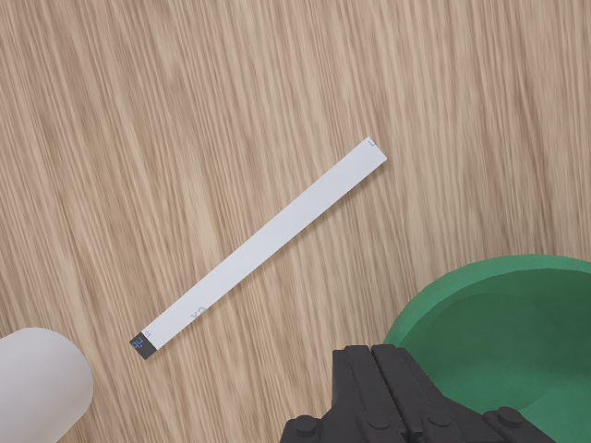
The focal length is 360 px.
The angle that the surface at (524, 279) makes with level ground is 48°.
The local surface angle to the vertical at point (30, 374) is 1°.
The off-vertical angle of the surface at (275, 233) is 90°.
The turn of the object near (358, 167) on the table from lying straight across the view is 41°.
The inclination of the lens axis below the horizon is 78°.
